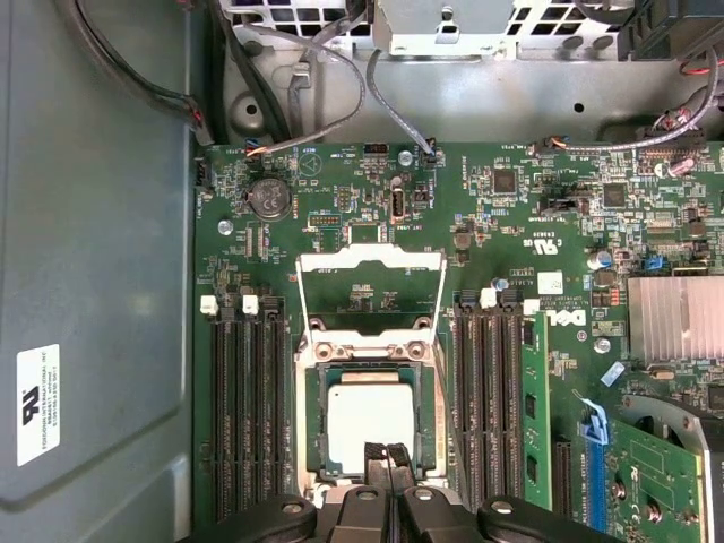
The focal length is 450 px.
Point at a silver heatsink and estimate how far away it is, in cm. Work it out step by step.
Location: (674, 311)
Opposite edges: (675, 277), (677, 358)
Span in the image = √((677 - 675)² + (358 - 277)²) = 81 px
Actual span ≈ 4.1 cm
Distance = focal length · actual span / span in the image = 450 · 4.1 / 81 = 22.8 cm
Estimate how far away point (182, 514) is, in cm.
22.3
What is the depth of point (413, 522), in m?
0.10
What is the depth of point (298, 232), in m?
0.23
